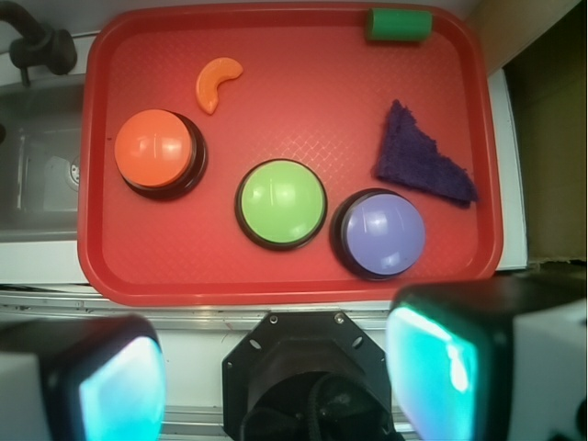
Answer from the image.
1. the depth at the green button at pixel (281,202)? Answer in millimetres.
262 mm.
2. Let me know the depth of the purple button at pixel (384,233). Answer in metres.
0.263 m.
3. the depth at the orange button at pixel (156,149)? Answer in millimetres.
260 mm.
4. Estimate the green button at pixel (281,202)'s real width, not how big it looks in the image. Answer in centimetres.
7.9 cm.
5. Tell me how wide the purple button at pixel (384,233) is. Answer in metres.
0.081 m.
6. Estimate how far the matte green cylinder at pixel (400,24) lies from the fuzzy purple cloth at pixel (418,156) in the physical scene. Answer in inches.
5.4 in.
